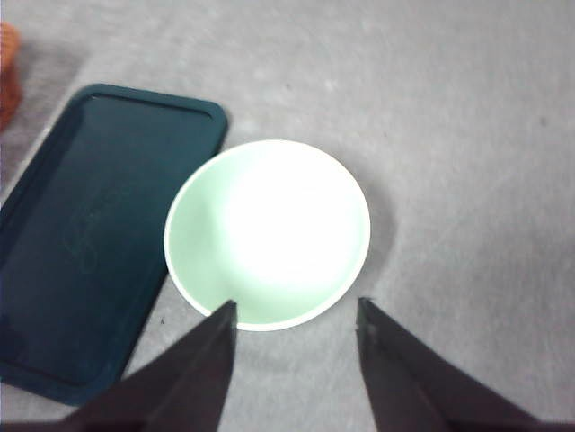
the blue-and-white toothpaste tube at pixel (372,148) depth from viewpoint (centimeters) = Blue-and-white toothpaste tube not visible.
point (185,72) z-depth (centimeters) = 40.7
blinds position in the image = No blinds in view.
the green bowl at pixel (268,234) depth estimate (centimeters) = 32.7
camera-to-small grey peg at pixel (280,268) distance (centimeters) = No small grey peg in this image.
